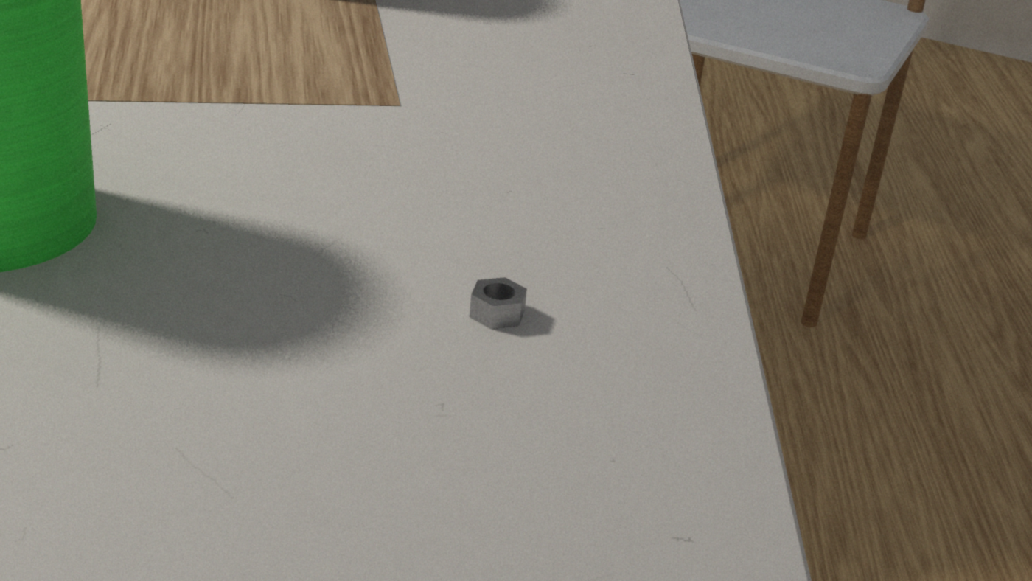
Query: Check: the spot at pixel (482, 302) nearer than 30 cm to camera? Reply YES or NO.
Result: NO.
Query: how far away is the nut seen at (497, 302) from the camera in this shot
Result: 51.1 cm.
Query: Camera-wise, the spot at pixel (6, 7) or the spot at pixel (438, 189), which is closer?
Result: The spot at pixel (6, 7).
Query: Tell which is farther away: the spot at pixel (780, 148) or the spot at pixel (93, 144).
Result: The spot at pixel (780, 148).
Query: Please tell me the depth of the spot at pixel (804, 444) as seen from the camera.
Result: 208.6 cm.
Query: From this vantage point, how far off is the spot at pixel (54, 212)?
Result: 52.1 cm.
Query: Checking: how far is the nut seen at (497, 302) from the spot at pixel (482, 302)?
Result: 0.6 cm.
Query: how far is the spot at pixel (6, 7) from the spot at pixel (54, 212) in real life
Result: 8.4 cm.
